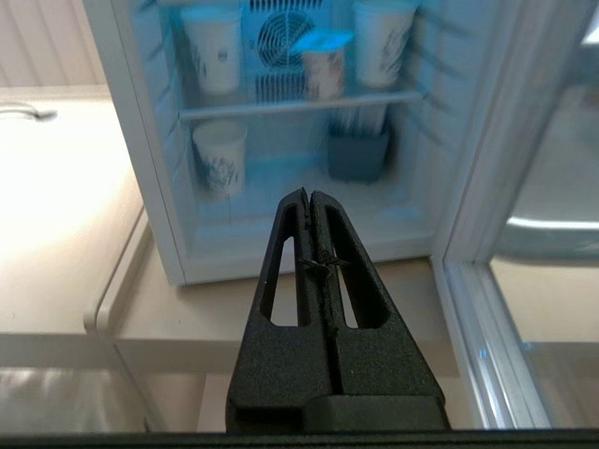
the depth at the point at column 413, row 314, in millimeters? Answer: I'd say 502 mm.
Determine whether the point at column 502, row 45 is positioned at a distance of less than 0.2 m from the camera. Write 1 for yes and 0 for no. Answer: 0
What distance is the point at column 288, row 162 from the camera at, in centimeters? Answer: Roughly 65 cm from the viewpoint.
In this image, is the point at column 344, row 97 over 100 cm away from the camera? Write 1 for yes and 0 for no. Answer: 0
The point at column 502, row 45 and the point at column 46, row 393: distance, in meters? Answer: I'd say 0.93 m.
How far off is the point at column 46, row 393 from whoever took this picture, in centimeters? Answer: Approximately 77 cm.
